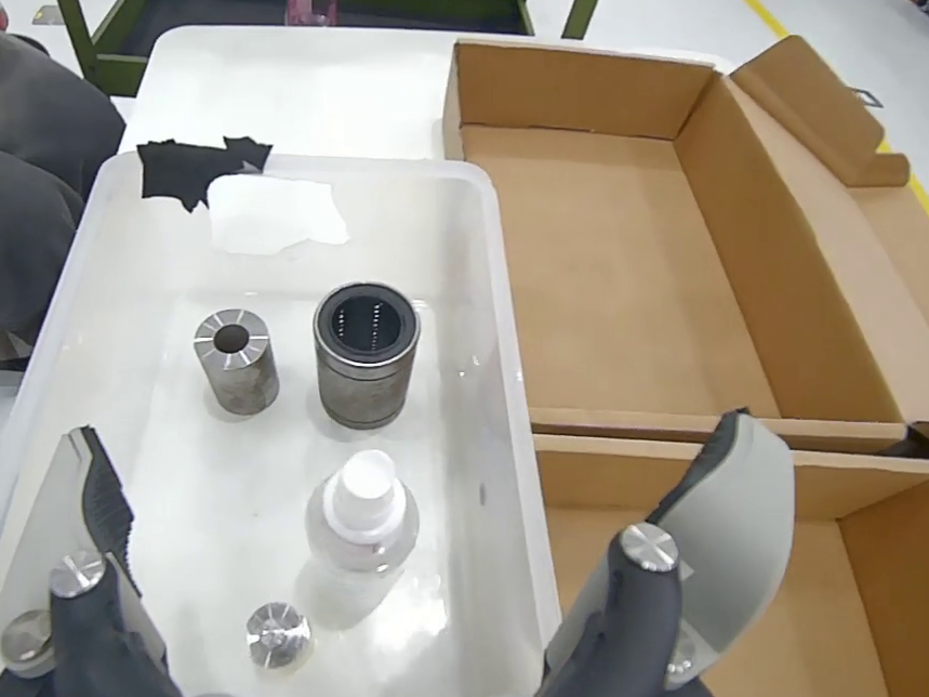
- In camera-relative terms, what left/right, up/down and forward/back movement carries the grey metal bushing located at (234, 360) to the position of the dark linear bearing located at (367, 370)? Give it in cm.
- 6.7 centimetres to the right, 0.6 centimetres down and 1.9 centimetres back
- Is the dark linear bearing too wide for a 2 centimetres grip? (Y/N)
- Y
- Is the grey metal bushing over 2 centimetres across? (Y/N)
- Y
